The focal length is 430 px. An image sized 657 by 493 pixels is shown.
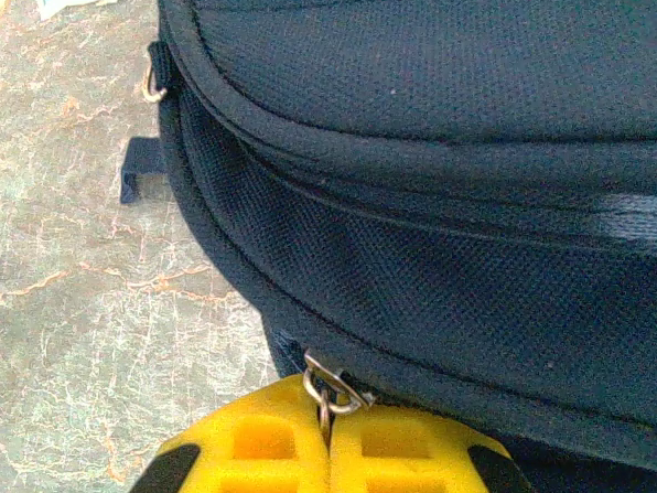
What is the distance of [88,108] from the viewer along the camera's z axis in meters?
0.31

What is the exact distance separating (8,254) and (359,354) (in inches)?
13.52

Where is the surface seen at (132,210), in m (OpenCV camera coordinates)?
(-0.122, -0.023, 0.268)

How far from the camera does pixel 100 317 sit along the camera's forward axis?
0.26 meters

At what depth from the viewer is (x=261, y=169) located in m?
0.08

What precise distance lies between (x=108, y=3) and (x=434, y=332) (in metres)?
0.38

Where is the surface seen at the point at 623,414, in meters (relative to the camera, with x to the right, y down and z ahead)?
(0.038, 0.022, 0.056)

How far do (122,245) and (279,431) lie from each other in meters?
0.23

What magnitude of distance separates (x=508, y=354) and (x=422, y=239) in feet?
0.07

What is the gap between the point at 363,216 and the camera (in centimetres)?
7.5

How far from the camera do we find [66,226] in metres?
0.29

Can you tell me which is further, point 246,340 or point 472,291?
point 246,340

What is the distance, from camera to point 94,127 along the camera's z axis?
11.98 inches

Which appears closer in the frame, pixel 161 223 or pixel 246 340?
pixel 246 340

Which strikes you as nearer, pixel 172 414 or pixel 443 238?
pixel 443 238

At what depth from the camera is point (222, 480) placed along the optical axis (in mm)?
58

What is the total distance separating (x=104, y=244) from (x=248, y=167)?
0.23m

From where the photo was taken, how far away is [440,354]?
0.07 m

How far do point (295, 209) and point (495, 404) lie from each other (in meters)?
0.04

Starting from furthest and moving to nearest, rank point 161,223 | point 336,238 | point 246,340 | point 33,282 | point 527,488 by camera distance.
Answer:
point 33,282
point 161,223
point 246,340
point 336,238
point 527,488

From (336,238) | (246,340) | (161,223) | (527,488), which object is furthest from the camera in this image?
(161,223)

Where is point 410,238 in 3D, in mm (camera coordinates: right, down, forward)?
(14, -1, 72)

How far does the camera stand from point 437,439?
0.07 metres
